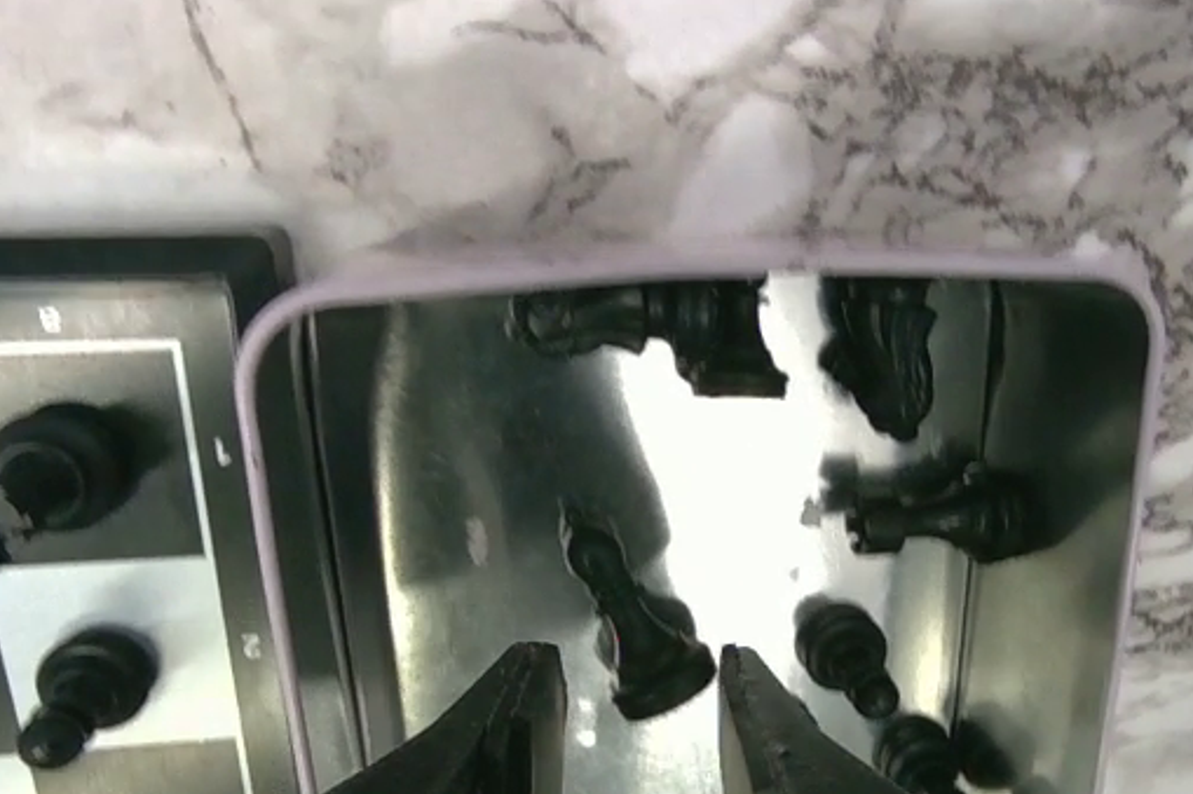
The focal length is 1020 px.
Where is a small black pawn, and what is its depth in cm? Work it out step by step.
Position in the image: (99, 671)
Edge pixels: (19, 735), (147, 644)
Size in the image = √((147 − 19)² + (735 − 644)²) = 157 px
True size ≈ 2.2 cm
Distance from the camera = focal length × true size / size in the image = 1020 × 2.2 / 157 = 14.3 cm
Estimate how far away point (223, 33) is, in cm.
14.4
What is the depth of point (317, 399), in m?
0.162
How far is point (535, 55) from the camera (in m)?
0.152
